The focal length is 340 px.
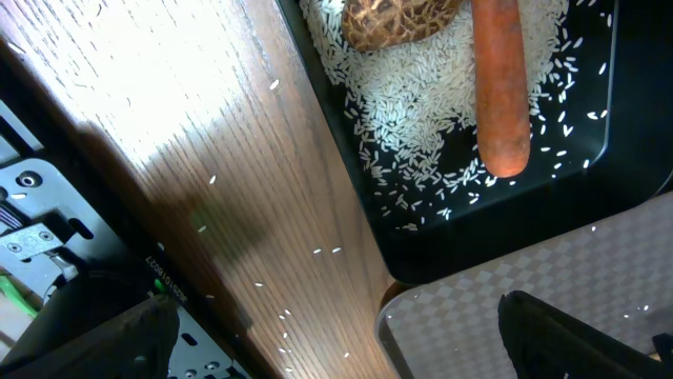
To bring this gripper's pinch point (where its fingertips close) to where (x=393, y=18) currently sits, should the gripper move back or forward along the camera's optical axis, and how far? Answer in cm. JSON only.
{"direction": "forward", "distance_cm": 6.1}

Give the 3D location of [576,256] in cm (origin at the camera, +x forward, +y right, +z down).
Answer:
(29.0, 20.3, 5.7)

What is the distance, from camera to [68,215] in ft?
0.598

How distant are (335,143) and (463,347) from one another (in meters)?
0.268

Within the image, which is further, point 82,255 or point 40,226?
point 82,255

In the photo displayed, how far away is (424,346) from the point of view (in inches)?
13.15

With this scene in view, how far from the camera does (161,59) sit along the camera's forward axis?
0.176 meters

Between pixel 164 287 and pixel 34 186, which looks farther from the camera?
pixel 164 287

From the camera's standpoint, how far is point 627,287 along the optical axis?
0.324m

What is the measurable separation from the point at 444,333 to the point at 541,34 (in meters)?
0.262

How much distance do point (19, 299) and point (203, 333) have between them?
10.8cm

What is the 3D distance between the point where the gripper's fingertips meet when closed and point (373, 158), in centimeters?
13.8

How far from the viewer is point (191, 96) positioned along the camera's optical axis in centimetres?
18.8

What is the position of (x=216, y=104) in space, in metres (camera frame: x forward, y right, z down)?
(0.192, -0.069, -0.048)

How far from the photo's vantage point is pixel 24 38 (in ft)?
0.538

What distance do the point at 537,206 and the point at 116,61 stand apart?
0.278m

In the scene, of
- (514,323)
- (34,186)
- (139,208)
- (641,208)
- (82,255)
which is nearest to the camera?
(514,323)

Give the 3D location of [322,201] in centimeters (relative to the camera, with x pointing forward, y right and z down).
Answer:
(23.4, -1.2, 0.8)

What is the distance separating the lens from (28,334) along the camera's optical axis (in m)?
0.168

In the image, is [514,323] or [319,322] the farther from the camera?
[319,322]

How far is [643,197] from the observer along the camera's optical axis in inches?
8.55

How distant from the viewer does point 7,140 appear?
0.168m

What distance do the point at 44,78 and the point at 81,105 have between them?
19 mm

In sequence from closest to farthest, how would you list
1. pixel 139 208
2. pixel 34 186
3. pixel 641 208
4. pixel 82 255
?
pixel 34 186 < pixel 82 255 < pixel 139 208 < pixel 641 208

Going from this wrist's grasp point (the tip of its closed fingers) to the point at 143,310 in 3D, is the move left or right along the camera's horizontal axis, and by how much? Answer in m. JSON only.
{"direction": "left", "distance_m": 0.045}

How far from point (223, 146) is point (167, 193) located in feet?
0.162

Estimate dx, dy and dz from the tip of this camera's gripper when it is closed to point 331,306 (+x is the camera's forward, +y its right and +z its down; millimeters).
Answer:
(195, -5, 65)
